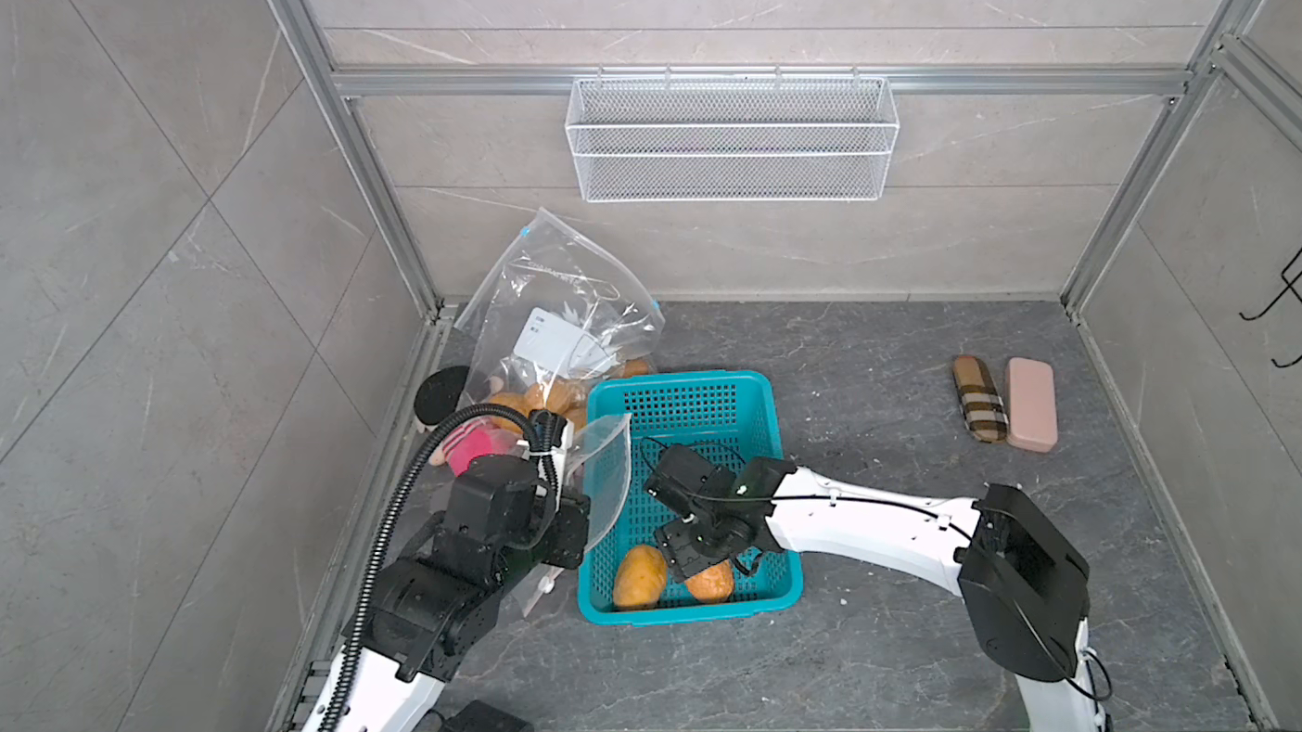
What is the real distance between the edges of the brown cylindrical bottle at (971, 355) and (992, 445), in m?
0.161
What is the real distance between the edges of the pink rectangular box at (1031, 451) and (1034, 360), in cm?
17.1
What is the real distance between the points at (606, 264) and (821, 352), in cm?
39.6
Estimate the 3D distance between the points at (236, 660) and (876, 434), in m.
0.876
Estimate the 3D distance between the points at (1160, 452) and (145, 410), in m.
1.326
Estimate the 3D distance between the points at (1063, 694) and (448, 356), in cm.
100.6
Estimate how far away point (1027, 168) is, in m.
1.060
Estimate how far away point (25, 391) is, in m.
0.547
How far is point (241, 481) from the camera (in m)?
0.798
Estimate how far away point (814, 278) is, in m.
1.241
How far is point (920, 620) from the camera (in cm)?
87.5
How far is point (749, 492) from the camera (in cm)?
62.9
